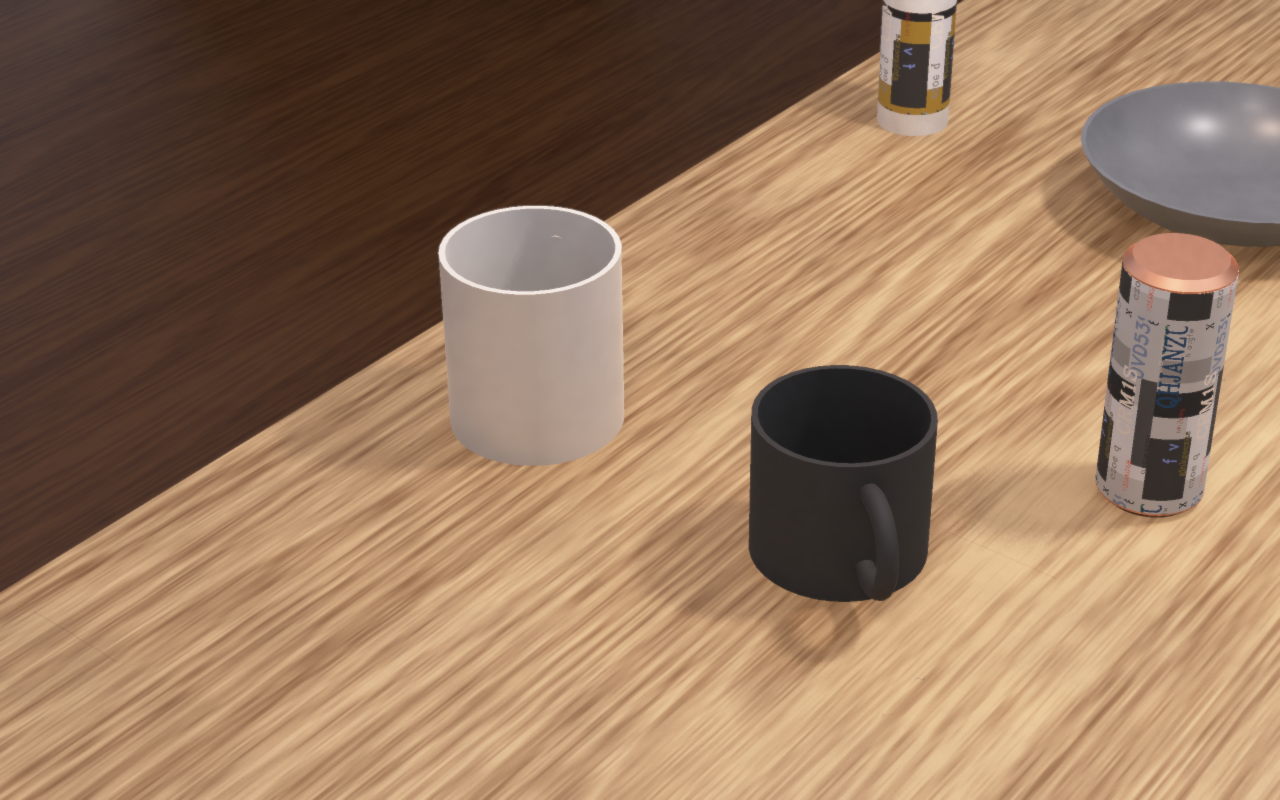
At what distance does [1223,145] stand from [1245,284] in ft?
0.517

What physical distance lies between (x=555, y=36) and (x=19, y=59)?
86.9cm

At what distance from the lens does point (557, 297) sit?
41.98 inches

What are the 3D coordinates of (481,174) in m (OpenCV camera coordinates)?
(-0.231, -0.328, 3.186)

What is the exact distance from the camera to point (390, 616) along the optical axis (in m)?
1.015

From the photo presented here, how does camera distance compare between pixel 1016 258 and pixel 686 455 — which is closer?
pixel 686 455

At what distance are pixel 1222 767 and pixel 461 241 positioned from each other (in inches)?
18.03

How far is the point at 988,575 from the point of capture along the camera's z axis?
3.400 feet

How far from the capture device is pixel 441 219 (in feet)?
10.077

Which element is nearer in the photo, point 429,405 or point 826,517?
point 826,517

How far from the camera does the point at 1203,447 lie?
1.055 meters

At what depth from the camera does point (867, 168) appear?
139.2 centimetres

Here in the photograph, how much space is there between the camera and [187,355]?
2773mm

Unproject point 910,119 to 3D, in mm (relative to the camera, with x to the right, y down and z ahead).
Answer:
(176, -182, 1424)

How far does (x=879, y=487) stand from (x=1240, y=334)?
0.331 m

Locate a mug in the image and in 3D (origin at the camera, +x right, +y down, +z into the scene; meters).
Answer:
(841, 505), at (0.091, 0.048, 0.991)

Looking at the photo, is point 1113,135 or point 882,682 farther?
point 1113,135

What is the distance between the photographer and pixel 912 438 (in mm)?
1046
